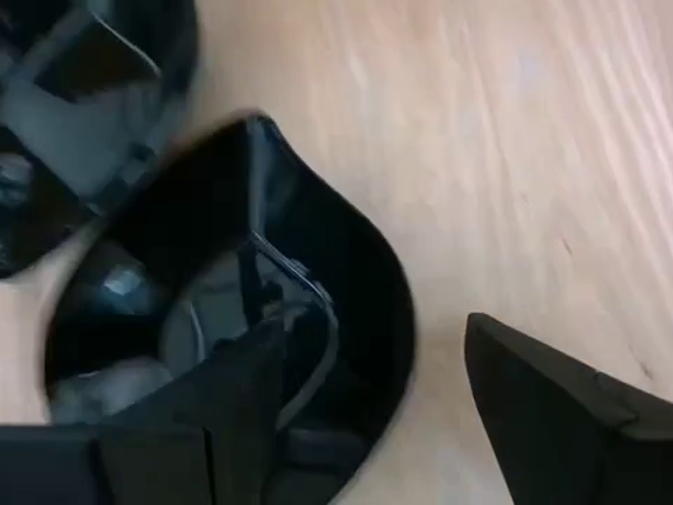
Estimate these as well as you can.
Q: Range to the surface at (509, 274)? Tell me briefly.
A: Seen from the camera, the surface at (509, 274) lies at a depth of 124 mm.
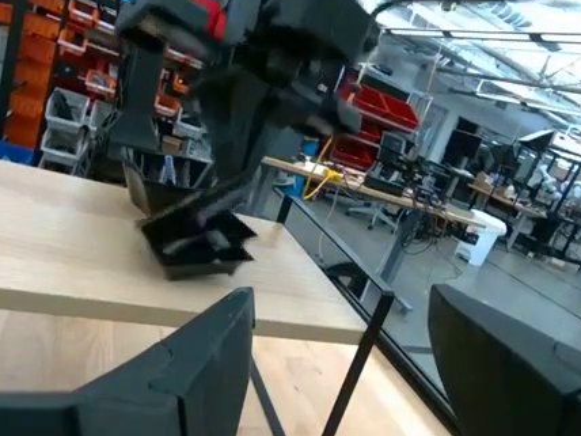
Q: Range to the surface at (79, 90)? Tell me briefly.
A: Seen from the camera, the surface at (79, 90) lies at a depth of 2049 mm.
